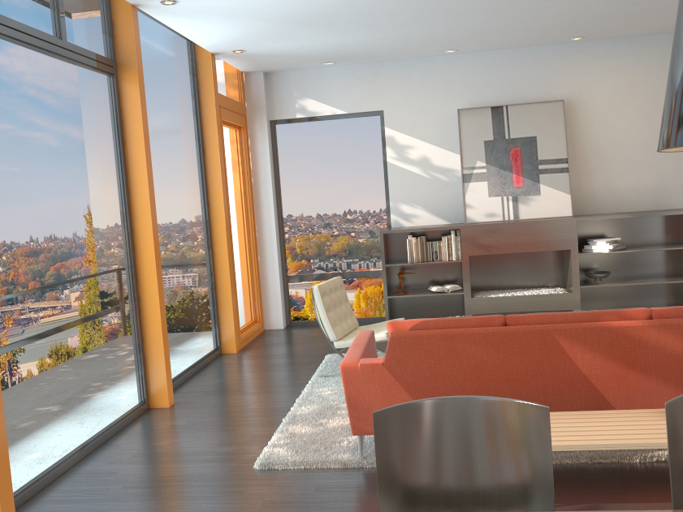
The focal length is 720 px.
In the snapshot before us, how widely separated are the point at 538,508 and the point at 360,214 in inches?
277

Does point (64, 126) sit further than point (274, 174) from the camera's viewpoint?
No

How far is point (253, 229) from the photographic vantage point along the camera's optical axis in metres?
8.70

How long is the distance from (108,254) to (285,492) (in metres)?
2.36

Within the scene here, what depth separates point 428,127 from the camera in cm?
860

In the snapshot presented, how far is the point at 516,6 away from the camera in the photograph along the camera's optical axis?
21.1 ft

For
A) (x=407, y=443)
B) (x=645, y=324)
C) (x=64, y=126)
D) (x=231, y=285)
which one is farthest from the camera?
(x=231, y=285)

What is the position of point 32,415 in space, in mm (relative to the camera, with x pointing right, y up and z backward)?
(-1796, -927, -4185)

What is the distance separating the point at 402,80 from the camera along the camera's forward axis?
8.59 m

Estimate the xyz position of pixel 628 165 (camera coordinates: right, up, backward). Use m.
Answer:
(3.32, 1.04, -8.34)

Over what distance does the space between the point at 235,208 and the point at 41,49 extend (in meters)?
3.95

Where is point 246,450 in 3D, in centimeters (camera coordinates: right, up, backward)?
(-61, -124, -459)

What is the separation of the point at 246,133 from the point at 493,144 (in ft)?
9.57

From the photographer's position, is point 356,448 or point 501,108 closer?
point 356,448

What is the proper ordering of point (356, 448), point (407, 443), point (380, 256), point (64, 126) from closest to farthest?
point (407, 443), point (356, 448), point (64, 126), point (380, 256)

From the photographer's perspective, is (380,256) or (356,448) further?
(380,256)

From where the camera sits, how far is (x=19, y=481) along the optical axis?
4021 mm

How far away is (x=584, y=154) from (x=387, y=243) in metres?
2.51

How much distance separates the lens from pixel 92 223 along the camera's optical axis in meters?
5.06

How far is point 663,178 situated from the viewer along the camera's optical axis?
831cm

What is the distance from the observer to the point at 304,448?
4.46 meters

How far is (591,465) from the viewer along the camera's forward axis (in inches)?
156

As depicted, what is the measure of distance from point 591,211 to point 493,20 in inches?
108
